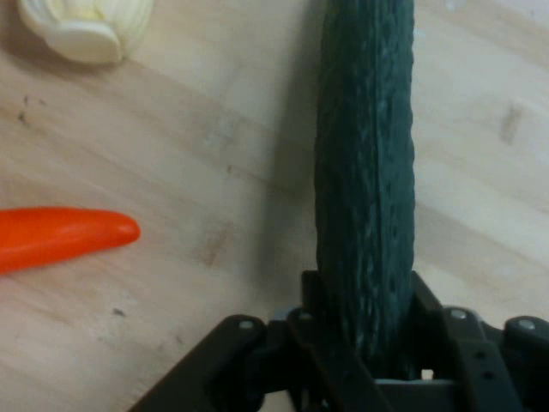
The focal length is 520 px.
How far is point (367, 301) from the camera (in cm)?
14.3
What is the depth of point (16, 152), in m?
0.226
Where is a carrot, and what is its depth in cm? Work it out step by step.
Location: (60, 236)
Edges: (60, 208), (71, 258)
Apparent size = sqrt((71 - 60)^2 + (258 - 208)^2) = 51 px
True size: about 2.1 cm
Distance = focal length * true size / apparent size = 520 * 2.1 / 51 = 21.4 cm
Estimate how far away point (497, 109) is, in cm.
26.2
